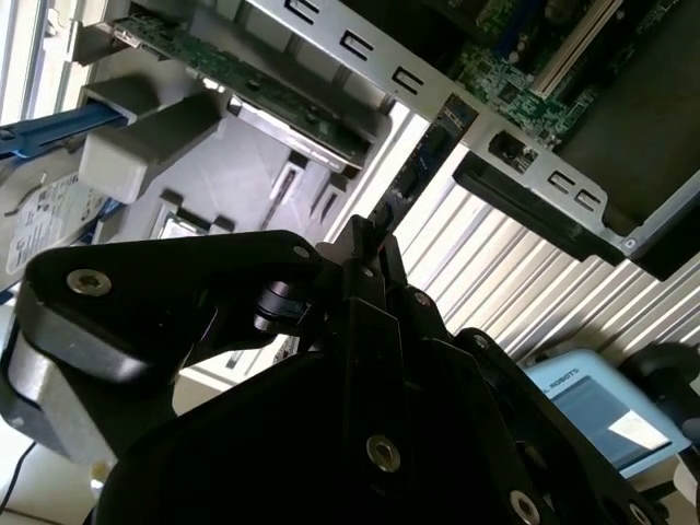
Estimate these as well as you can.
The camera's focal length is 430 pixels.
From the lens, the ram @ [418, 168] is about 14.5 cm away.
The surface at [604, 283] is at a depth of 39.7 cm.
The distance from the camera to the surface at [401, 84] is 15.8 cm.
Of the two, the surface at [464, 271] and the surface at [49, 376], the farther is the surface at [464, 271].
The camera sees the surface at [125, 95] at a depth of 30.1 cm.
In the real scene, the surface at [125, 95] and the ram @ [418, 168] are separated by 25.3 cm, point to point.
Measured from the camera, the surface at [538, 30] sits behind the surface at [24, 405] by 20.9 cm.
